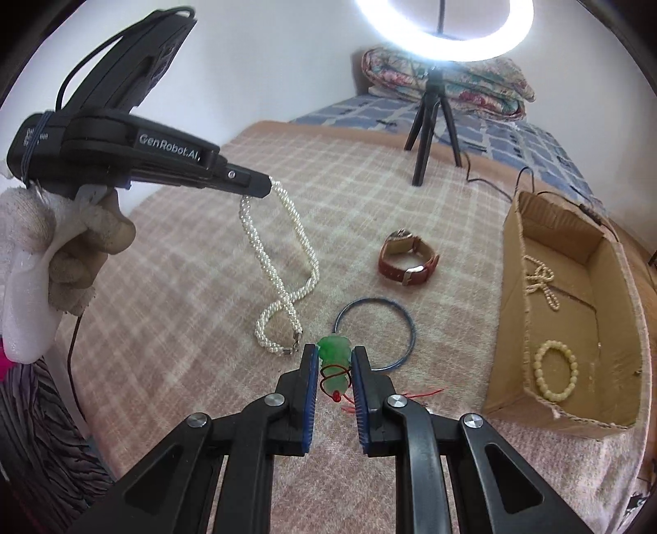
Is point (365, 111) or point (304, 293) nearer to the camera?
point (304, 293)

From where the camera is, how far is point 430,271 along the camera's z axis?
0.232 m

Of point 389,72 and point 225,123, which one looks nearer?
point 225,123

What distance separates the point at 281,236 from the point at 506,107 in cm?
108.8

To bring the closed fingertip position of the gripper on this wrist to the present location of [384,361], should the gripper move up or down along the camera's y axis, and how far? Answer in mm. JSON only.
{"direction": "down", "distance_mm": 24}

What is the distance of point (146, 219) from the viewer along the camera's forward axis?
0.366 metres

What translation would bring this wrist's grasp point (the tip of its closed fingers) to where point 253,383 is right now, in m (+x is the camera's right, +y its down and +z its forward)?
(-0.065, 0.044, 0.062)

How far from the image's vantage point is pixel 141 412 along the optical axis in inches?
6.77

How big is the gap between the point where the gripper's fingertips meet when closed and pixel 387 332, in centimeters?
9.3

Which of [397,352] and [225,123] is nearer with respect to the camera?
[397,352]

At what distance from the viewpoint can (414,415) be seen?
0.065 m

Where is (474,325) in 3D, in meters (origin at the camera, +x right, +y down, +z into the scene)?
(0.131, 0.036, 0.202)

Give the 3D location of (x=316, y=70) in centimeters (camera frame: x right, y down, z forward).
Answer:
(-5.1, -78.7, 67.2)

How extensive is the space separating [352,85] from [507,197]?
3.171 ft

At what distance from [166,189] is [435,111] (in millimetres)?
530

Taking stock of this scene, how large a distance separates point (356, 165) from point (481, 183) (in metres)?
0.222

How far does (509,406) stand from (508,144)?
2.638ft

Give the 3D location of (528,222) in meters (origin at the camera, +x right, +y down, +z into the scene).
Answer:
(0.261, -0.083, 0.251)

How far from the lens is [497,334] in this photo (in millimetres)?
192

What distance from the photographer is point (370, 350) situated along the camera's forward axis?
20.1 centimetres

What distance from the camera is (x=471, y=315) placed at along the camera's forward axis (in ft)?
0.684

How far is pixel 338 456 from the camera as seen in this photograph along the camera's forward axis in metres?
0.152

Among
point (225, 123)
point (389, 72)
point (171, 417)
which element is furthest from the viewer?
point (389, 72)

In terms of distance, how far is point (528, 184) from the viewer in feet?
1.185

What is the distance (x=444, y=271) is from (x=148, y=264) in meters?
0.382

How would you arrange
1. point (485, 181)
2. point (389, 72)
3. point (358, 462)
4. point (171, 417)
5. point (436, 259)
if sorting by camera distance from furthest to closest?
point (389, 72) > point (485, 181) > point (436, 259) > point (171, 417) > point (358, 462)

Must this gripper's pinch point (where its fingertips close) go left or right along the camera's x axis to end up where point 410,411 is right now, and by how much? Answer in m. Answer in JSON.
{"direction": "right", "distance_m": 0.023}
